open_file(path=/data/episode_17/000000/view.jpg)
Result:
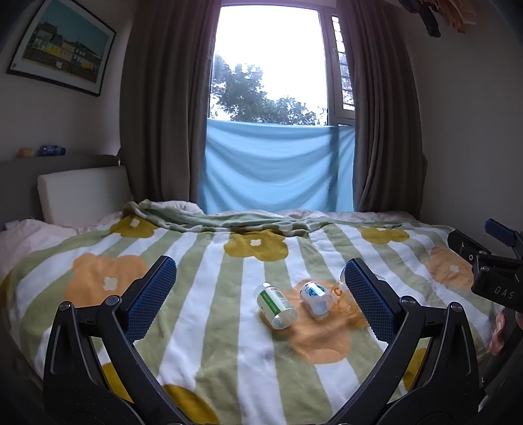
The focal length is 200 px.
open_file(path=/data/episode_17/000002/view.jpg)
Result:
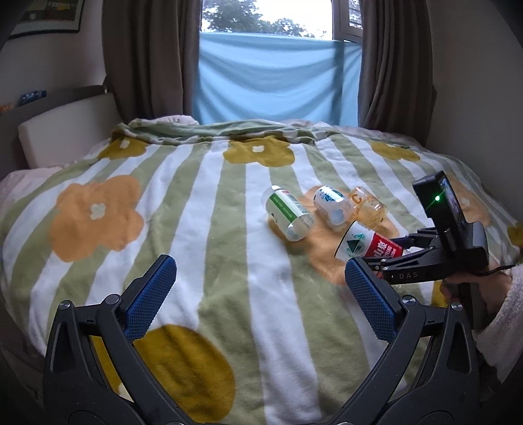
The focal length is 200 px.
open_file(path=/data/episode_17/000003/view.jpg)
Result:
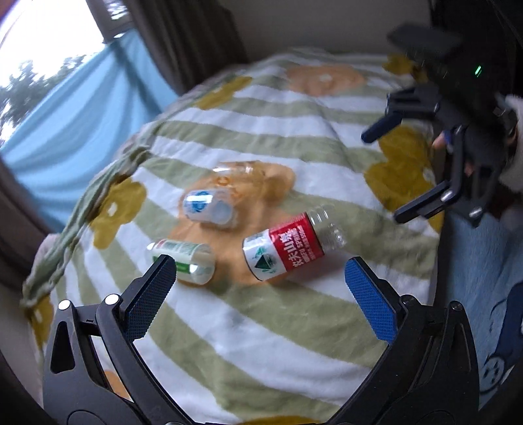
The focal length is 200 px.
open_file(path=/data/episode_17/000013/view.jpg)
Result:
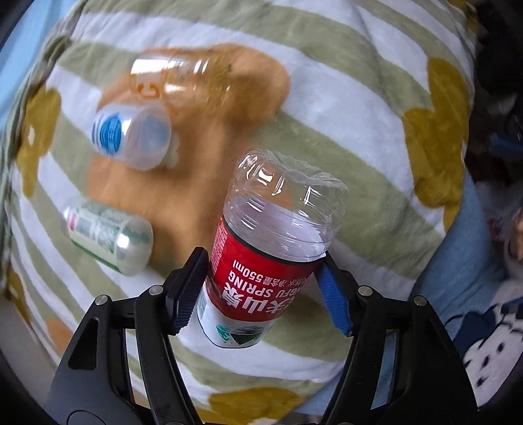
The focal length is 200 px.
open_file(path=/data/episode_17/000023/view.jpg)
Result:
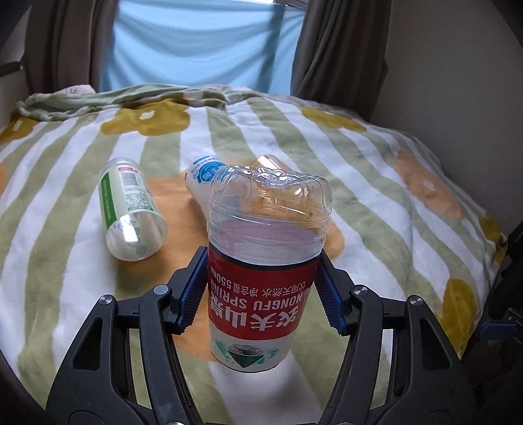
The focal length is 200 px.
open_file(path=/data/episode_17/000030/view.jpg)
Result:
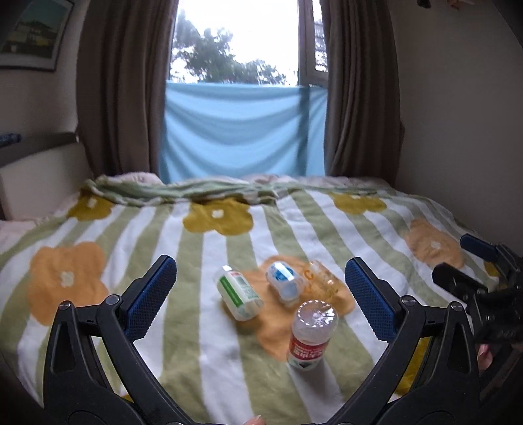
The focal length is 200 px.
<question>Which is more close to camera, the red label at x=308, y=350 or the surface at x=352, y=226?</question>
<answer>the red label at x=308, y=350</answer>
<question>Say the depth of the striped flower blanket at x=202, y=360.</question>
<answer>23.8 centimeters</answer>
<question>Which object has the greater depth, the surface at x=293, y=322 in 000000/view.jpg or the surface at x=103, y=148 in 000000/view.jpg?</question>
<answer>the surface at x=103, y=148 in 000000/view.jpg</answer>
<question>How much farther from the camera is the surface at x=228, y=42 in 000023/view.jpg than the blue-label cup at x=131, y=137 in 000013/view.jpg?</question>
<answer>69.4 centimeters</answer>
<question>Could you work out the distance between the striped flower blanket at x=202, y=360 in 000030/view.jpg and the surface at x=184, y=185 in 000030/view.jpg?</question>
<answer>72.4 centimeters</answer>
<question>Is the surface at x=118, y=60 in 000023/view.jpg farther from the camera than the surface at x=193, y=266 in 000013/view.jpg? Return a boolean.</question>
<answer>true</answer>
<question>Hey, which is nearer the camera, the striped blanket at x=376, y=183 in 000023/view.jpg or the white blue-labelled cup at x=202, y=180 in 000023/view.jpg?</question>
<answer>the white blue-labelled cup</answer>
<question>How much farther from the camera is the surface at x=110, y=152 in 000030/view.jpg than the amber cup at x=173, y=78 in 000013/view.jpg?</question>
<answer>77.3 centimeters</answer>
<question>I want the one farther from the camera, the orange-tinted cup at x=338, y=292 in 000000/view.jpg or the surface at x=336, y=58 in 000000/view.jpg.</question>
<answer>the surface at x=336, y=58 in 000000/view.jpg</answer>
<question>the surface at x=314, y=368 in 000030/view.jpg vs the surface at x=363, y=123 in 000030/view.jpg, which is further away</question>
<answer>the surface at x=363, y=123 in 000030/view.jpg</answer>
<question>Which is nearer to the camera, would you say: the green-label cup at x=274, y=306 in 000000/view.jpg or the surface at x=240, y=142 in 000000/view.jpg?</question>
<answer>the green-label cup at x=274, y=306 in 000000/view.jpg</answer>
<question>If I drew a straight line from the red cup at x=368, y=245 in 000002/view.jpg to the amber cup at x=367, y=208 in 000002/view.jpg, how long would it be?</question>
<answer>15.1 centimeters</answer>
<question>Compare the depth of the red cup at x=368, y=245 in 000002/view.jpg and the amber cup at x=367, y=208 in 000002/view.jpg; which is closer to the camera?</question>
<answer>the red cup</answer>
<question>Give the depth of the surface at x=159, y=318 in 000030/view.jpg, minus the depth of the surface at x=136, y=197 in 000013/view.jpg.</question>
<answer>11.3 centimeters</answer>
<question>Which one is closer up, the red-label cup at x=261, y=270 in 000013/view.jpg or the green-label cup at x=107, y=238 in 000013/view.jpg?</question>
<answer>the red-label cup</answer>
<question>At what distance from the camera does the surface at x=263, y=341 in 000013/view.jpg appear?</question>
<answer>18.4 centimeters</answer>
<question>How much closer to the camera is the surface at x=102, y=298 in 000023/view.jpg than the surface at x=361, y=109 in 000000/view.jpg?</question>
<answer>106.7 centimeters</answer>
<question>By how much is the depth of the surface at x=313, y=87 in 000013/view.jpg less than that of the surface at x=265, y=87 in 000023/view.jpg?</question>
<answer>91.1 centimeters</answer>
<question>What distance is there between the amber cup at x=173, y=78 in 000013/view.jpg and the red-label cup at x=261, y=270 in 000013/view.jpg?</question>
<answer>15.2 centimeters</answer>
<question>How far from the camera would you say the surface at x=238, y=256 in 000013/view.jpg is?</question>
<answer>9.1 centimeters</answer>
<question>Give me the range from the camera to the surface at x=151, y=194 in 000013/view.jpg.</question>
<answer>19.2 centimeters</answer>
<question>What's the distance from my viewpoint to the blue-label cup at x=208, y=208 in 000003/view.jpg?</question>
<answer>31.8 centimeters</answer>
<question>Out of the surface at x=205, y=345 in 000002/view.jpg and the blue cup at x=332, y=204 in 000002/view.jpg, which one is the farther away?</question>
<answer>the blue cup at x=332, y=204 in 000002/view.jpg</answer>
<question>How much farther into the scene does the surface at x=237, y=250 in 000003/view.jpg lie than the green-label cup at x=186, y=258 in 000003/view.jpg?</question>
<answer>5.4 centimeters</answer>
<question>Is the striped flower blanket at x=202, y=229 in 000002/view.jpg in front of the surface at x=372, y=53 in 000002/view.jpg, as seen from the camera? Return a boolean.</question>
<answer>true</answer>
